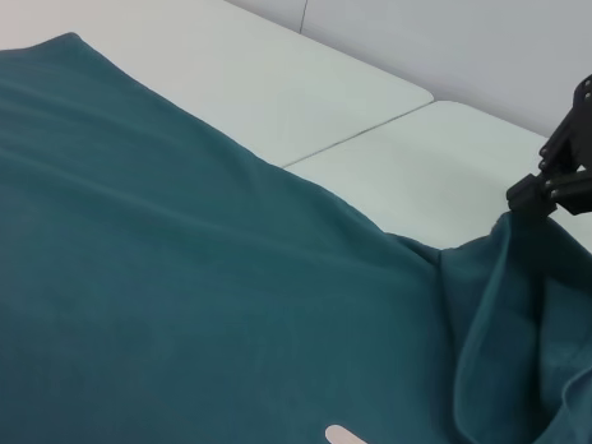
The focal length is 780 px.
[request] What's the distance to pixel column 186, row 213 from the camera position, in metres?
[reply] 0.488 metres
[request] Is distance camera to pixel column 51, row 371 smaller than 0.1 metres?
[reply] nope
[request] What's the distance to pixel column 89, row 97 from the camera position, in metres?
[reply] 0.599 metres
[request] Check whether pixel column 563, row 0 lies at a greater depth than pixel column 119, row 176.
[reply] yep
